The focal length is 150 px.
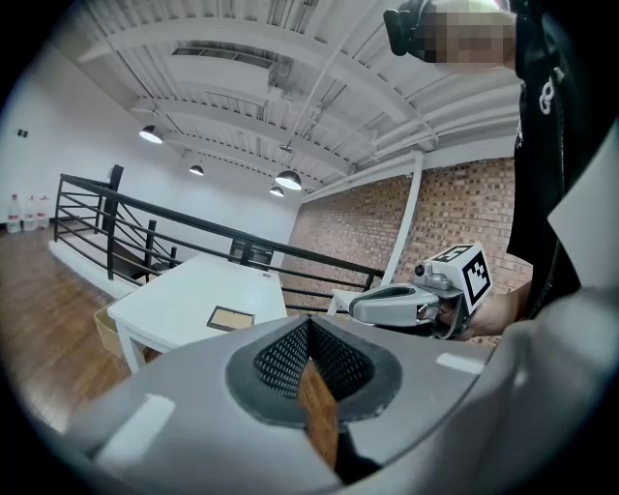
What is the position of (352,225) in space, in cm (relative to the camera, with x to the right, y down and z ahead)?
(82.1, -34.0, 259.8)

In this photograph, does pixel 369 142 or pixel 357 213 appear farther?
pixel 357 213

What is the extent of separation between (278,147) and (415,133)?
3.05 m

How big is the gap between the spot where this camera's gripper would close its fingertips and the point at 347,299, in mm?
1026

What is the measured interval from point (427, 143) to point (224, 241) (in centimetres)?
578.3

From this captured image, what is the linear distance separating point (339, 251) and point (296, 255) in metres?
1.63

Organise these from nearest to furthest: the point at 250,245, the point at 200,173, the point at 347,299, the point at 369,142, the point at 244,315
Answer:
the point at 244,315, the point at 347,299, the point at 250,245, the point at 369,142, the point at 200,173

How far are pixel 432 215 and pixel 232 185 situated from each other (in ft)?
19.35

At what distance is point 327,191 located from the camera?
158.89 inches

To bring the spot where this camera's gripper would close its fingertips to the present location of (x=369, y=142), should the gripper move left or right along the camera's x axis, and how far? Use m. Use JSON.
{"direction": "right", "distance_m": 0.873}

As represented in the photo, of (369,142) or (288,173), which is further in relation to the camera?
(288,173)

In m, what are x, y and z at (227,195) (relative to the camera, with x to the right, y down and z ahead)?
(-3.015, -1.828, 4.941)

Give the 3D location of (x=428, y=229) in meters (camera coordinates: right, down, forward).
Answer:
(1.279, -0.154, 1.277)

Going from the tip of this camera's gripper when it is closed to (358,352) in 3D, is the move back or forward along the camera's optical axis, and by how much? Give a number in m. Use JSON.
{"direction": "back", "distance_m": 0.048}

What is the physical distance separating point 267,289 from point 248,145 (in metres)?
4.13

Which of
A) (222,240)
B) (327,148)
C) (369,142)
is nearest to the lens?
(369,142)

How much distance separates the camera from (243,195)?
516.0 cm

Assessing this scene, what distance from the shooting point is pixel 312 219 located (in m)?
4.57

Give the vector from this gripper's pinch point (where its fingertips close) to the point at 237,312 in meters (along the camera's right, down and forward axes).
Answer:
(-0.276, 0.209, 0.384)

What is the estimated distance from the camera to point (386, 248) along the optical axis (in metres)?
1.77

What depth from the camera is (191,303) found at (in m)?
0.43

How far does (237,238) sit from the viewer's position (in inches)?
43.59

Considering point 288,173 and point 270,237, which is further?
point 270,237

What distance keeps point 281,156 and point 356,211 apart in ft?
8.72

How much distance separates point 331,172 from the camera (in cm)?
379.9

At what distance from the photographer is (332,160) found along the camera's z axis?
2.80 meters

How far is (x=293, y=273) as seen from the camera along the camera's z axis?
132.4cm
